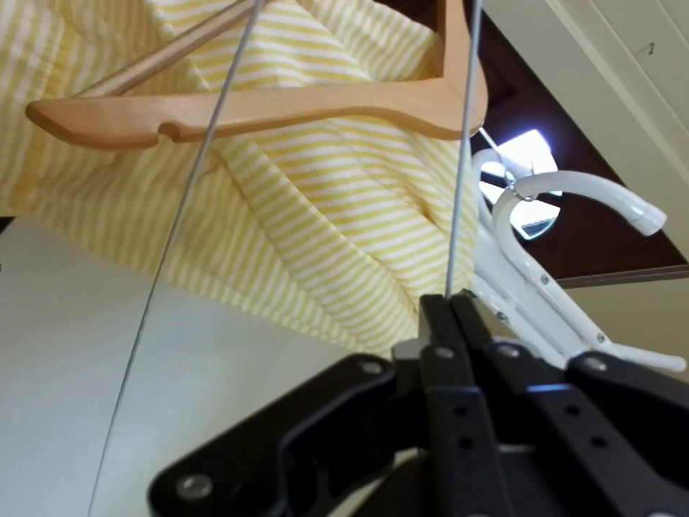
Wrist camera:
I need to know which is nearer the camera, the spot at pixel column 73, row 34 or the curved white hook at column 580, row 184.
spot at pixel column 73, row 34

Verify: the spot at pixel column 649, row 120 has smaller depth from the camera than the spot at pixel column 293, row 156. (Y/N)
N

Between the spot at pixel column 621, row 110 and the spot at pixel column 283, row 36, which is nearer the lens?
spot at pixel column 283, row 36

Give the depth of the spot at pixel column 611, row 171 relative to the camera. In m, please.
1.152

Any idea how far the curved white hook at column 580, row 184 is from the spot at pixel column 608, row 162 in m?
0.897

distance from camera to the spot at pixel column 608, row 162 in m?
1.133

Measure the straight-line distance from the spot at pixel column 293, row 156 to the spot at pixel column 621, row 110. In m, please.
0.952

